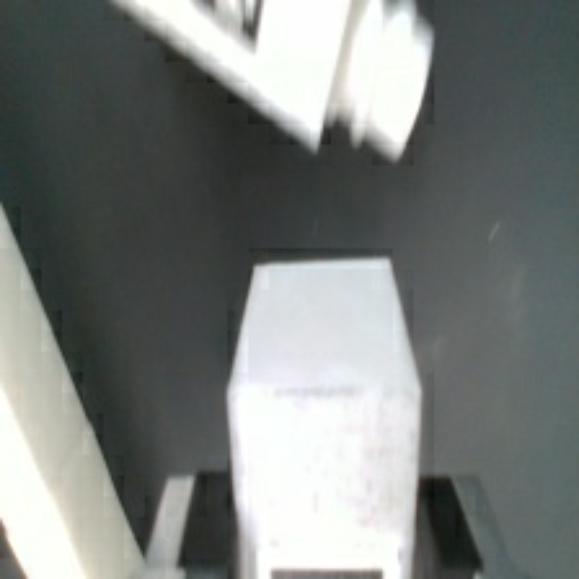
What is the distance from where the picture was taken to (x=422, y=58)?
120 millimetres

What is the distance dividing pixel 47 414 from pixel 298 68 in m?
0.12

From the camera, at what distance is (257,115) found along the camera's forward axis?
0.15 meters

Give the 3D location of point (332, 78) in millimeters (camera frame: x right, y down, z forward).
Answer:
(11, -33, 117)

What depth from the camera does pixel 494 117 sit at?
0.474ft

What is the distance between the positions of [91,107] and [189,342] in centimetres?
6.1

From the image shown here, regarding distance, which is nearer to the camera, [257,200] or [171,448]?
[257,200]

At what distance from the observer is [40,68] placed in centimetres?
14.7

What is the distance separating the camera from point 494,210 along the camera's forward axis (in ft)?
0.50

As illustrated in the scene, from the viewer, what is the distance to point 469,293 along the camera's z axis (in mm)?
159

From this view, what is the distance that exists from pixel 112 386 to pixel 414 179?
5.19 inches

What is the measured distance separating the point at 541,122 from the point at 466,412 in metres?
0.07

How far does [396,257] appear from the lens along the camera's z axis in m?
0.16

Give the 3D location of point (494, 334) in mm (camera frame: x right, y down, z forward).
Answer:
(80, 11, 162)

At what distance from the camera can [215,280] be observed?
0.16 metres

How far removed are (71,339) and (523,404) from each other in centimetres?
18.7

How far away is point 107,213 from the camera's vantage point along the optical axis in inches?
6.21

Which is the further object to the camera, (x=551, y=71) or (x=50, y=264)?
(x=50, y=264)

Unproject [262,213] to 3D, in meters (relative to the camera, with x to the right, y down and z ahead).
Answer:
(-0.012, -0.015, 0.155)

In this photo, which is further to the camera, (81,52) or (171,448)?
(171,448)
